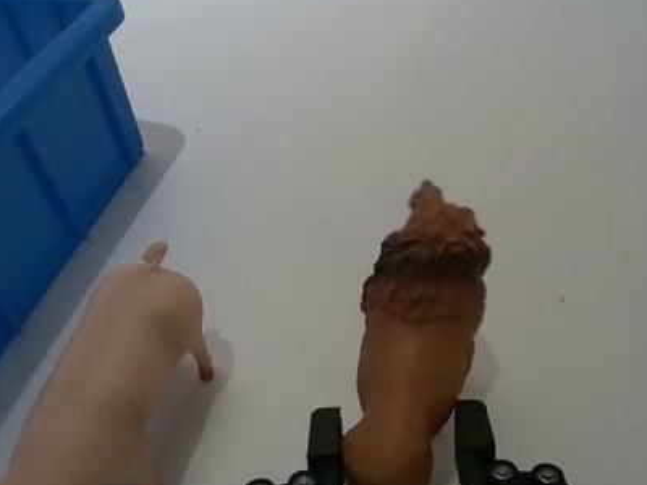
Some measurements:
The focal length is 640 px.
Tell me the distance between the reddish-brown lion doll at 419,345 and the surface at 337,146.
152 mm

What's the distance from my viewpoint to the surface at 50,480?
151 mm

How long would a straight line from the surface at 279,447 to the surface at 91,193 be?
133 mm

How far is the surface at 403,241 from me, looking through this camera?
170 mm

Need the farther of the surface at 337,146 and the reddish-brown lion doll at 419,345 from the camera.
the surface at 337,146

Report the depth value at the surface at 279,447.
199 mm

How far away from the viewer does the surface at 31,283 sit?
239 mm

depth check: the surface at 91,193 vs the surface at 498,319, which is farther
the surface at 91,193

